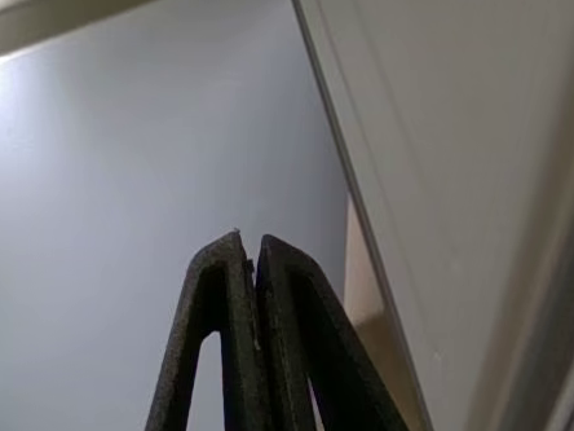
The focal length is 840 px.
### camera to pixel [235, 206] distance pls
850 millimetres

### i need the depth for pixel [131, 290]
850 millimetres

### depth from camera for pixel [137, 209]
786 millimetres

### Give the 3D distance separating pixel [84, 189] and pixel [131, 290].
149 millimetres

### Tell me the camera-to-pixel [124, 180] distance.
756 millimetres

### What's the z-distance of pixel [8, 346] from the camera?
812 millimetres

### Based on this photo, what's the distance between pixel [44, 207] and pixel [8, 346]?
172 millimetres

